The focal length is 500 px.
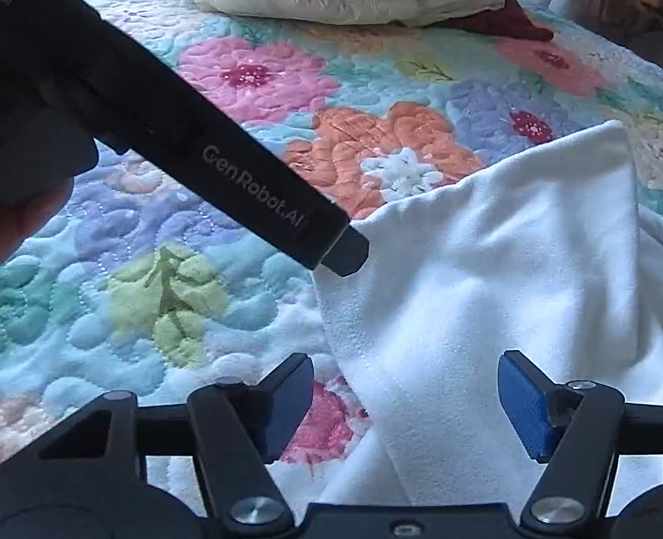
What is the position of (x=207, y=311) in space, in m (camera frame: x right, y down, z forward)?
(-0.060, 0.021, 0.243)

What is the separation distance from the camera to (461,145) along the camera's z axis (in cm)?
37.6

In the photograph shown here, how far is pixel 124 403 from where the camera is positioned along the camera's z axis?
0.09m

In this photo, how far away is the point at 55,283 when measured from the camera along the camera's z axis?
9.38 inches

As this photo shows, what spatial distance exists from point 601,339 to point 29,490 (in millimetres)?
242

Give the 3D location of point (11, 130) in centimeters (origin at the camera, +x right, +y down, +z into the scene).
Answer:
(-8.9, -3.6, 11.7)

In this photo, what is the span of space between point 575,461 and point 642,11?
1.14 m

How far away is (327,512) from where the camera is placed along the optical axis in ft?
0.20

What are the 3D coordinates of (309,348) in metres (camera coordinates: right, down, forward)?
(-0.010, 0.037, 0.236)

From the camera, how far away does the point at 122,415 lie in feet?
0.28

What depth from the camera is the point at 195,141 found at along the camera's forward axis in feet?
0.40

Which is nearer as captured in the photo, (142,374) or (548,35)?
(142,374)

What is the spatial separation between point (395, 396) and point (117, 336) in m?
0.13

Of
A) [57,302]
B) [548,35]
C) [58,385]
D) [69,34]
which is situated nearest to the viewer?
[69,34]

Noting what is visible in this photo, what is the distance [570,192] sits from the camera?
259 mm

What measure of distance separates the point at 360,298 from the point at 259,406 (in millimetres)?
154

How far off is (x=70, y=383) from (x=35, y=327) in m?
0.04

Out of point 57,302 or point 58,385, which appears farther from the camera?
point 57,302

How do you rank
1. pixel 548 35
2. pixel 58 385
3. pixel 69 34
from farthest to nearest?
pixel 548 35, pixel 58 385, pixel 69 34

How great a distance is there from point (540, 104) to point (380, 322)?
32.7 centimetres

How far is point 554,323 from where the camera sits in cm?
22.7

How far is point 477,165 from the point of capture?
35.9cm

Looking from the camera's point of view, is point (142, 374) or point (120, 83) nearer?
point (120, 83)
